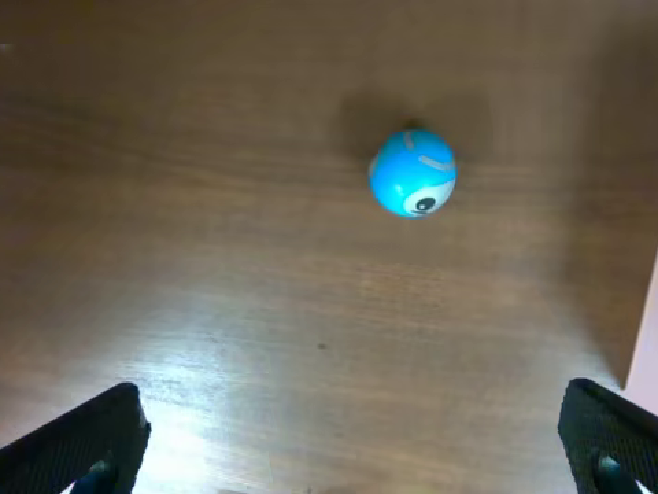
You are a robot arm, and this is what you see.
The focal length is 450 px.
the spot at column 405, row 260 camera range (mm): 355
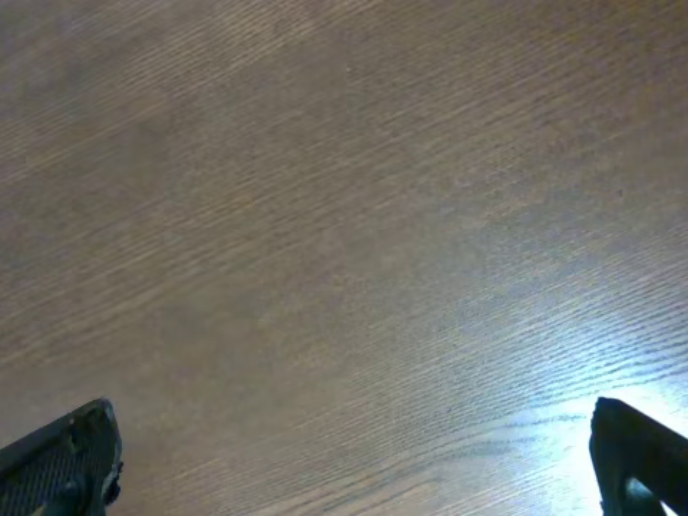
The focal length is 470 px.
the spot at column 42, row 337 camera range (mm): 280
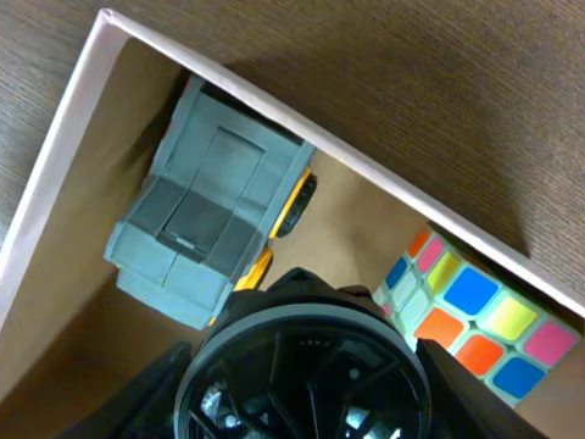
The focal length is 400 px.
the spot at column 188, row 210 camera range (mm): 136
